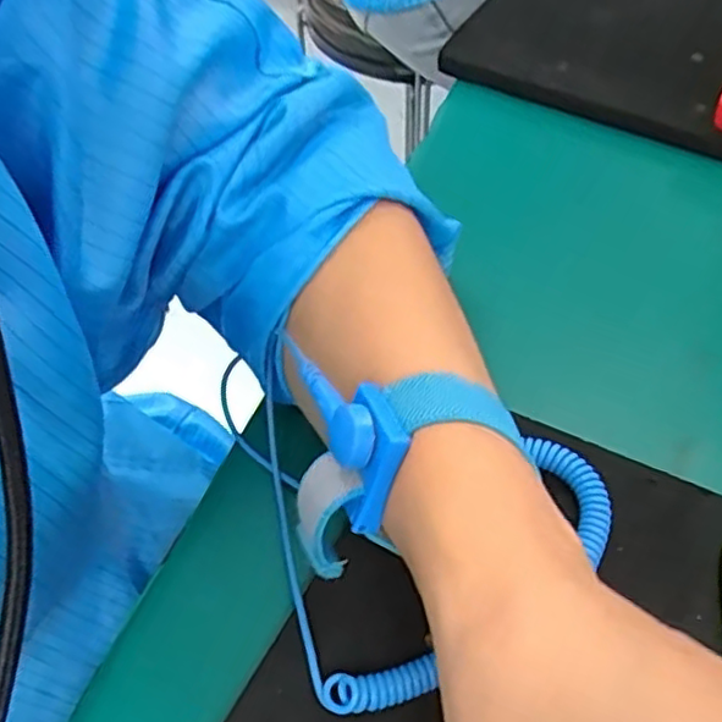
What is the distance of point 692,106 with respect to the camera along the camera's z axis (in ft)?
1.226

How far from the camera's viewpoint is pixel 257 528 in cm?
25.8

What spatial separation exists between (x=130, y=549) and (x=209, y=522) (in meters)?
0.106

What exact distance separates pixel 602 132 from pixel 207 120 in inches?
8.92

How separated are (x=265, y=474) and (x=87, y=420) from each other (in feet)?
0.221

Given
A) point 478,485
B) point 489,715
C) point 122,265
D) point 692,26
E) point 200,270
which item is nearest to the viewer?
point 489,715

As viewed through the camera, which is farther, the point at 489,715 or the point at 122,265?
the point at 122,265

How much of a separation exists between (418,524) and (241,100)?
0.151m

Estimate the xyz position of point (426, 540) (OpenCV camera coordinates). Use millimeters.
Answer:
(15, 41, 159)

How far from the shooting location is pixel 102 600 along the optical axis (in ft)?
0.990

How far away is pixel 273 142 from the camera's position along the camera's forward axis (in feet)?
0.845

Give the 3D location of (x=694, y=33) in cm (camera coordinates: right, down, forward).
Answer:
(18.1, -17.1, 42.0)

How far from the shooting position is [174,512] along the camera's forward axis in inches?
15.54

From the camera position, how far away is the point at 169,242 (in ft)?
0.844

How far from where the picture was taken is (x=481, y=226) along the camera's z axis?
469 millimetres

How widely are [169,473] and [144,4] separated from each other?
257mm

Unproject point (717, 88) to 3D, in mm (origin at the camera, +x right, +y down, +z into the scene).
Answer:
(176, -130, 378)

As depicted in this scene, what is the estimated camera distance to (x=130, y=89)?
216 millimetres

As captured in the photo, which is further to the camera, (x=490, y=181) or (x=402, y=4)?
(x=402, y=4)

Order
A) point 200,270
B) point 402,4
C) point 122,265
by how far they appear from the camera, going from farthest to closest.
point 402,4, point 200,270, point 122,265

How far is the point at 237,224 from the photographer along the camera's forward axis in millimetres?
249

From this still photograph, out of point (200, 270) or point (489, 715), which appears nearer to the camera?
point (489, 715)

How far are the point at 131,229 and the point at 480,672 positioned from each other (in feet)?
0.524
